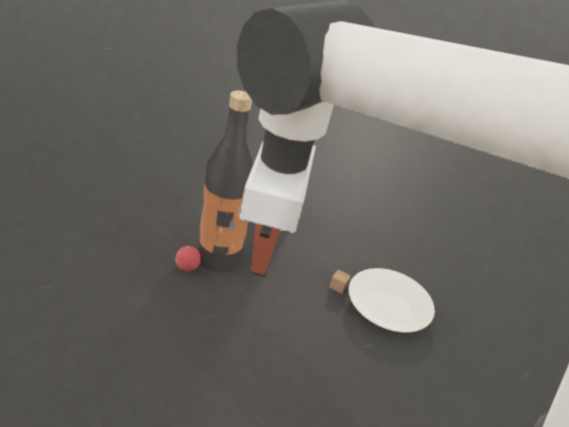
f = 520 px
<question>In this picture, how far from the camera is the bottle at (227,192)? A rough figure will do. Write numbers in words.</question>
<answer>Seventy-eight centimetres</answer>
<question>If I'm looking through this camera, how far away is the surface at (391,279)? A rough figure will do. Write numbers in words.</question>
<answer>Ninety-one centimetres</answer>
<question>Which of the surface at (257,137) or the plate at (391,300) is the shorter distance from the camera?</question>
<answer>The plate at (391,300)</answer>
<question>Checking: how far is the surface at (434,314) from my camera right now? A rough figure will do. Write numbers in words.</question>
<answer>Eighty-eight centimetres</answer>
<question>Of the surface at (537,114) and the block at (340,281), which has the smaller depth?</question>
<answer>The surface at (537,114)</answer>
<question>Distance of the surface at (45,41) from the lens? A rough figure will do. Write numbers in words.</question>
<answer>One hundred fifty-three centimetres</answer>
